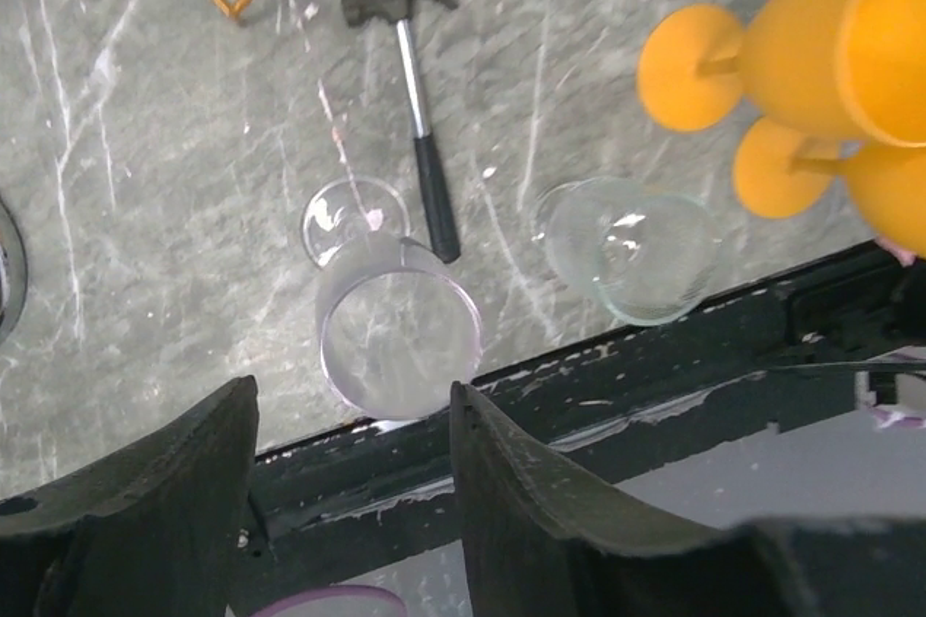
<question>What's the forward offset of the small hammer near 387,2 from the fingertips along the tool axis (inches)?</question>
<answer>11.0 inches</answer>
